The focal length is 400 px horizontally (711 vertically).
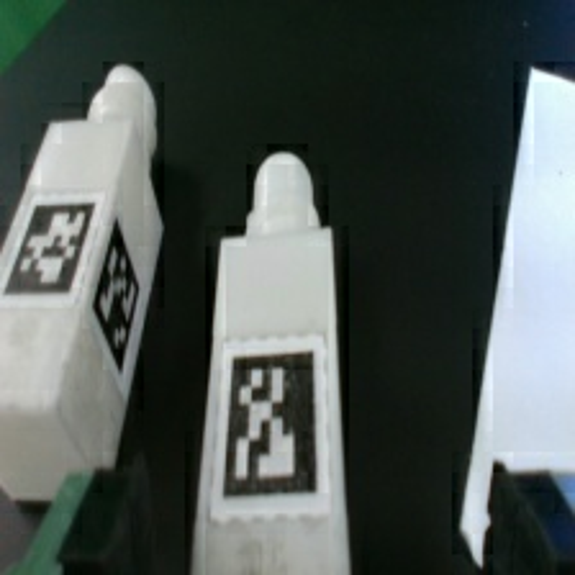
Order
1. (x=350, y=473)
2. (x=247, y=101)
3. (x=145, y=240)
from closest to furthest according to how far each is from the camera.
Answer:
(x=350, y=473) < (x=145, y=240) < (x=247, y=101)

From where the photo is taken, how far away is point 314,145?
0.169 metres

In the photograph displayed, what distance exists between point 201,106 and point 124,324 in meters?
0.079

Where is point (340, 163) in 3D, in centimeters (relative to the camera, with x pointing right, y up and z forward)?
(2.0, 2.7, 16.4)

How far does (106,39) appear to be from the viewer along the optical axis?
0.701 feet

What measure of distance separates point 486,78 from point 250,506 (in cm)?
15.2

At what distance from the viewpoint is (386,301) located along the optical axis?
0.446ft

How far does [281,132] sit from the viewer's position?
0.174 metres

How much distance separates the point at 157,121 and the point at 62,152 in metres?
0.057

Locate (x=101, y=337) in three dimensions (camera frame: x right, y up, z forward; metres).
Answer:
(-0.054, -0.009, 0.115)

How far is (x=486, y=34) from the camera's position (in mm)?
188

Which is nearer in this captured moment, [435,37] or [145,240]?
[145,240]

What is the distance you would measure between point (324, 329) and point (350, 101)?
0.098m

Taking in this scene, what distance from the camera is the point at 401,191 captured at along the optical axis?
0.155 metres

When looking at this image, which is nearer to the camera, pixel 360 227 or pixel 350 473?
pixel 350 473

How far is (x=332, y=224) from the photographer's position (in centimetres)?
15.1

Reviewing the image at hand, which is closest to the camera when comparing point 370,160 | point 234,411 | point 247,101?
point 234,411

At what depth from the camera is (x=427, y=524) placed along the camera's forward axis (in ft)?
0.353

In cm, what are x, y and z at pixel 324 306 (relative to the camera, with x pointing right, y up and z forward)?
(0.8, -0.3, 9.9)

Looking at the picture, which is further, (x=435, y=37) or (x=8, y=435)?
(x=435, y=37)

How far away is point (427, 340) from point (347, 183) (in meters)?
0.049

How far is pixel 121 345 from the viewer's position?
125mm

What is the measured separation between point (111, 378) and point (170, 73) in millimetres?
107
